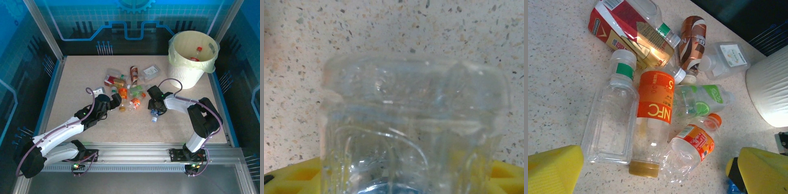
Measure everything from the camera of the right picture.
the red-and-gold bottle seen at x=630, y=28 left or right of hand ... left
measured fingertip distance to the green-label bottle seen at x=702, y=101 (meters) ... 0.195
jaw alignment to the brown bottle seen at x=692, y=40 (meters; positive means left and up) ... [-0.067, +0.028]
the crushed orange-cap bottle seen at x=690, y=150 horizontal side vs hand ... right
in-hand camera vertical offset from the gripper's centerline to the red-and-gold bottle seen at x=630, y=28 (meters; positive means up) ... +0.057
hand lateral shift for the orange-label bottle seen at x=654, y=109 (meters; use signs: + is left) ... +0.008
